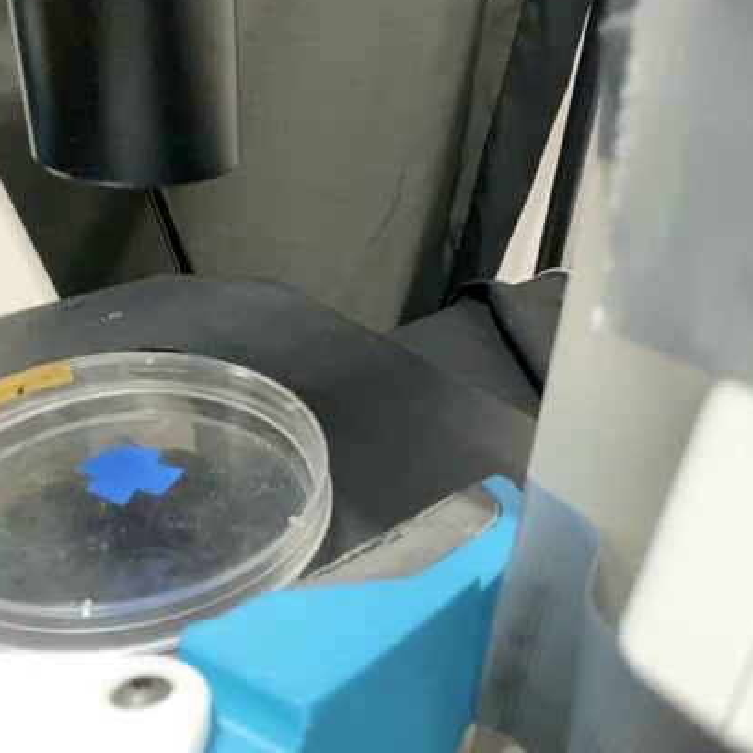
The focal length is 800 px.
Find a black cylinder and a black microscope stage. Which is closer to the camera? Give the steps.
Black cylinder: pixel (126, 69), depth ≈ 16.0 cm
Black microscope stage: pixel (405, 400), depth ≈ 25.5 cm
Depths: 16.0 < 25.5
Closer to the camera: black cylinder
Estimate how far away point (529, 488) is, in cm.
11.0
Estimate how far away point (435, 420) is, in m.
0.25
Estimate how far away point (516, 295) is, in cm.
79.8
